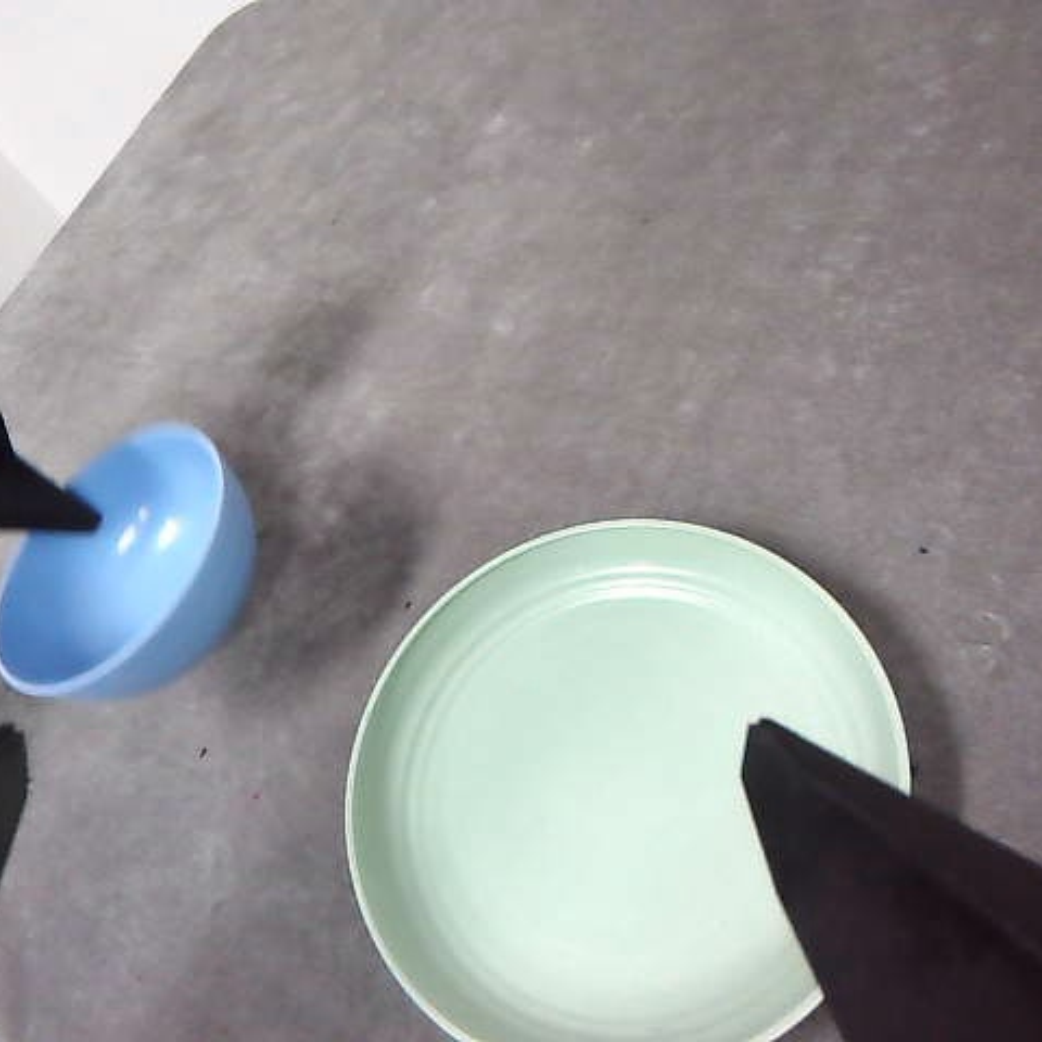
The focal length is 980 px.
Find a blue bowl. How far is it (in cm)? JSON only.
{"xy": [103, 613], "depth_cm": 49.4}
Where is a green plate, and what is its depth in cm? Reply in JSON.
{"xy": [563, 880], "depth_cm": 34.7}
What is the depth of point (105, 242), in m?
0.82
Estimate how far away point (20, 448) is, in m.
0.71
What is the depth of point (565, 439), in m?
0.46
